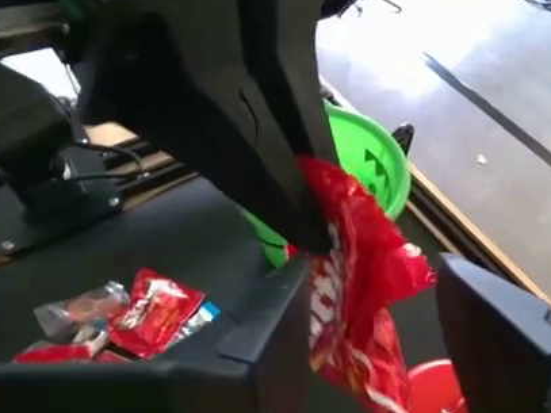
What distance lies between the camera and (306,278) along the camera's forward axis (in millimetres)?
91

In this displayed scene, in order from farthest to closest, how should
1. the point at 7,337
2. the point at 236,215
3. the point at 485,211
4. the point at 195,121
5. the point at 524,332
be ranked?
the point at 485,211, the point at 236,215, the point at 7,337, the point at 195,121, the point at 524,332

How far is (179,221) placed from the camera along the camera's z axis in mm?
522

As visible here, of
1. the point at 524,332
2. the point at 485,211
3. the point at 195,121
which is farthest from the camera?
the point at 485,211

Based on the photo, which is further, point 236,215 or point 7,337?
point 236,215

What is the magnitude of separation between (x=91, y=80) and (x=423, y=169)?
1.747 metres

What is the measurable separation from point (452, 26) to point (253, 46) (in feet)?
8.853

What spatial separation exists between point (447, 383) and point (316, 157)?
348mm

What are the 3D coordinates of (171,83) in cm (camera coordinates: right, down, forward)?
(-2.7, -3.3, 12.2)

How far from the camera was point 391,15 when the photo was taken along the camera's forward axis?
2.454 m

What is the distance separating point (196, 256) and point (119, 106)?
0.380 metres

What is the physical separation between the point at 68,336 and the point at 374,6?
2563 mm

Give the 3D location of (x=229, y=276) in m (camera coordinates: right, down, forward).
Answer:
(-0.047, 0.075, 0.486)

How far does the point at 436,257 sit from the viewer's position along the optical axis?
0.500m

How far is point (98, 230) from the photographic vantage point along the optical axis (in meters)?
0.510

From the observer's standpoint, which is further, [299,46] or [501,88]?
[501,88]

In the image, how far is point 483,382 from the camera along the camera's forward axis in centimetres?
7.6

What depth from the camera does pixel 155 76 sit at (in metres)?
0.122

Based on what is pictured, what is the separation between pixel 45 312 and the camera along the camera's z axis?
1.467 feet

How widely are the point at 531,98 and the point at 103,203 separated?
2180 millimetres

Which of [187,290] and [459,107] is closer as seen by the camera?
[187,290]

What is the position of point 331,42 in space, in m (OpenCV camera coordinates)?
(0.295, -0.864, 2.273)

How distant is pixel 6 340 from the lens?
44.3cm
